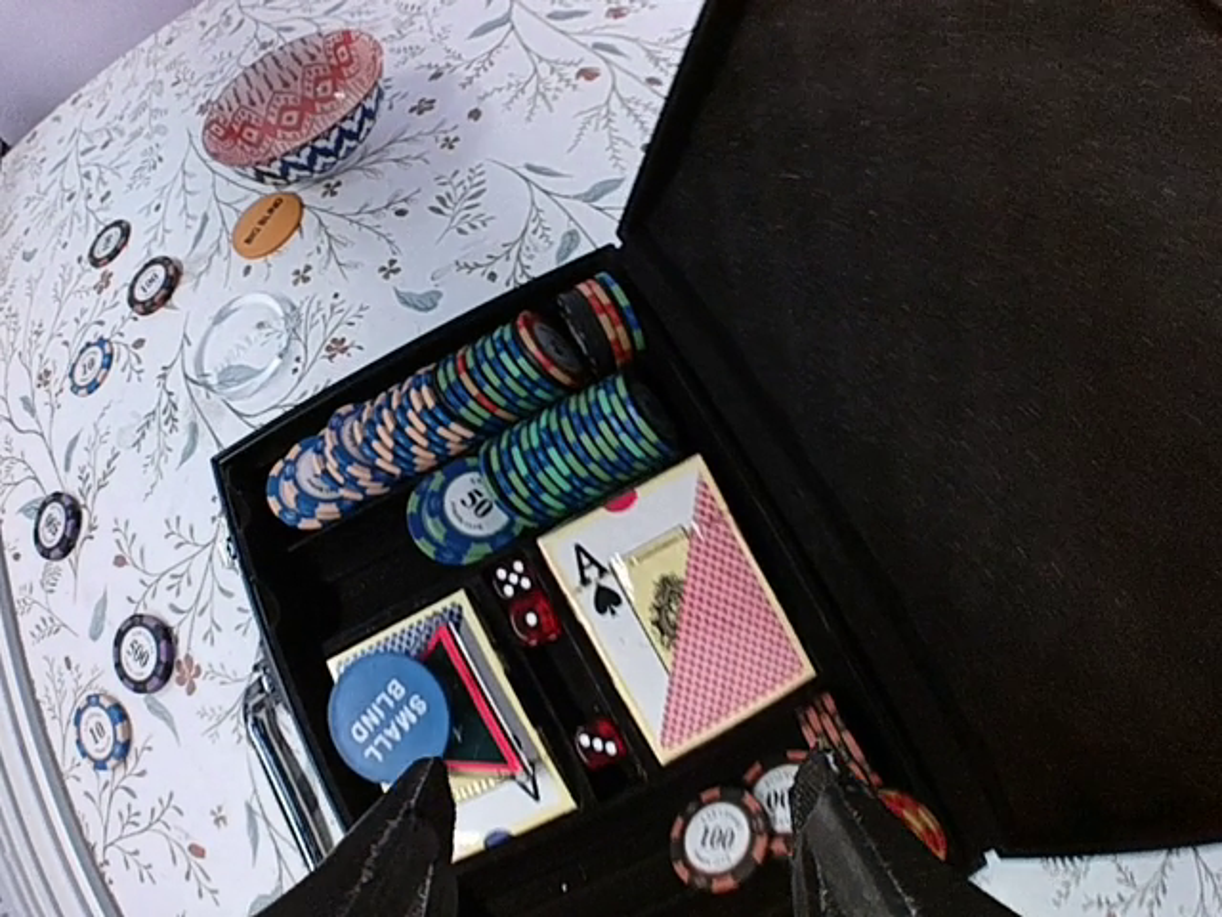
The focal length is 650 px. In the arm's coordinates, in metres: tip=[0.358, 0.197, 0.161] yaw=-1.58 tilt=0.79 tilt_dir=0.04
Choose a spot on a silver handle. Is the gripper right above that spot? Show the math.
Silver handle: pixel (294, 793)
Going straight down, the gripper lands at: (641, 729)
Error right in the image ≈ -0.148 m
Error up in the image ≈ -0.037 m
Image right, in the arm's axes = (cos(yaw), sin(yaw)) = (cos(-1.58), sin(-1.58)) = (-0.009, -1.000)
Image up, in the arm's axes = (-sin(yaw), cos(yaw)) = (1.000, -0.009)
Move = error right × image right + error up × image up = -0.148 × (-0.009, -1.000) + (-0.037) × (1.000, -0.009) = (-0.036, 0.148) m
New position = tip + move = (0.358, 0.197) + (-0.036, 0.148) = (0.322, 0.345) m
Distance to move = √((-0.036)² + 0.148²) = 0.152 m
Lined up (within 0.02 m)? 0.152 ≥ 0.02, so no
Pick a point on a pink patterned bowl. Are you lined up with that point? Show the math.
Pink patterned bowl: pixel (298, 109)
Going straight down, the gripper lands at: (641, 729)
Error right in the image ≈ -0.207 m
Error up in the image ≈ 0.347 m
Image right, in the arm's axes = (cos(yaw), sin(yaw)) = (cos(-1.58), sin(-1.58)) = (-0.009, -1.000)
Image up, in the arm's axes = (-sin(yaw), cos(yaw)) = (1.000, -0.009)
Move = error right × image right + error up × image up = -0.207 × (-0.009, -1.000) + 0.347 × (1.000, -0.009) = (0.349, 0.204) m
New position = tip + move = (0.358, 0.197) + (0.349, 0.204) = (0.707, 0.401) m
Distance to move = √(0.349² + 0.204²) = 0.404 m
Lined up (within 0.02 m)? 0.404 ≥ 0.02, so no
